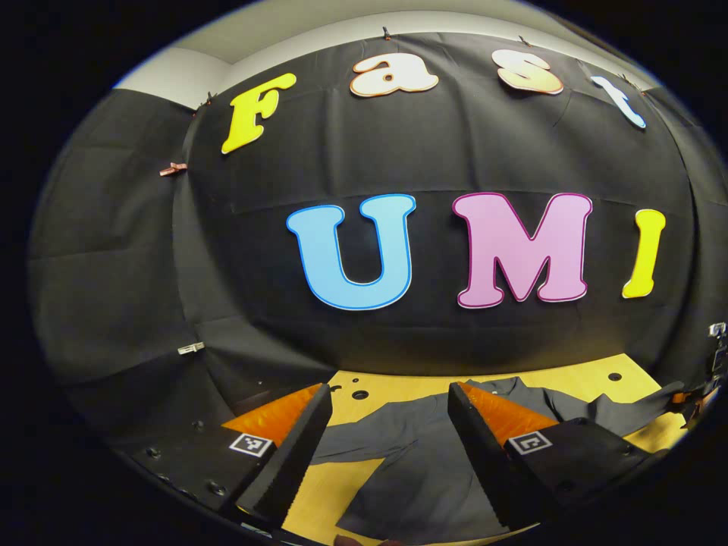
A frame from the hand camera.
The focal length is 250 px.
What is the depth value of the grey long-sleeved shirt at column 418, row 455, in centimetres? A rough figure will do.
~38 centimetres
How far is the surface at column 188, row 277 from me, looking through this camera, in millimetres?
~689 millimetres
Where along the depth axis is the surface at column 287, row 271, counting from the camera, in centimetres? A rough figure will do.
~66 centimetres
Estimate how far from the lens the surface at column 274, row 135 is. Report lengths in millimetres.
~557 millimetres
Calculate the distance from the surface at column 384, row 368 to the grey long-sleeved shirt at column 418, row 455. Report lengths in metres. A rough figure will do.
~0.39 metres
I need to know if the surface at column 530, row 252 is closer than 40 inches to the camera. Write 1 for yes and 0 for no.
1
